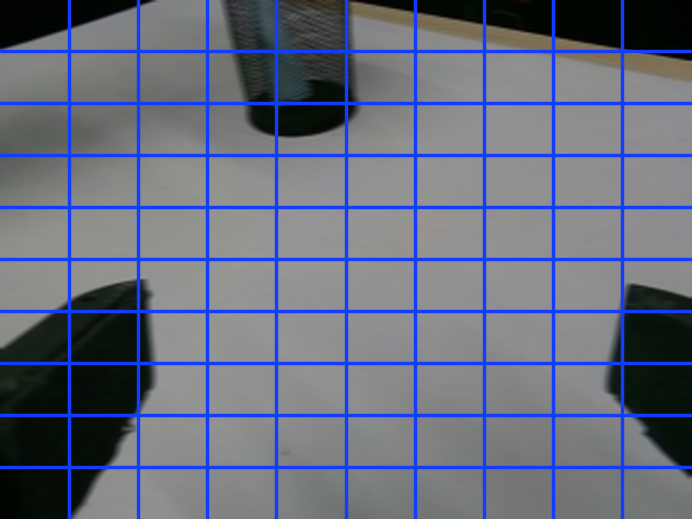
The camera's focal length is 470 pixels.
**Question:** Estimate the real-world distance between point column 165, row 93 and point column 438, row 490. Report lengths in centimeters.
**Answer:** around 38.1 centimetres

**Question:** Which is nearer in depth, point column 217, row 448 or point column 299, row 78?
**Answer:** point column 217, row 448

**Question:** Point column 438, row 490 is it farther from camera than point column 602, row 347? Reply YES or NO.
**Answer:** NO

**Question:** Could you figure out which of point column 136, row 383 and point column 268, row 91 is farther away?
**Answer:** point column 268, row 91

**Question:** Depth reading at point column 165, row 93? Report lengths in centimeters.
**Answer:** around 40.3 centimetres

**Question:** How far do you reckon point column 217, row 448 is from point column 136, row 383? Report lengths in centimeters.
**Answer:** around 10.2 centimetres

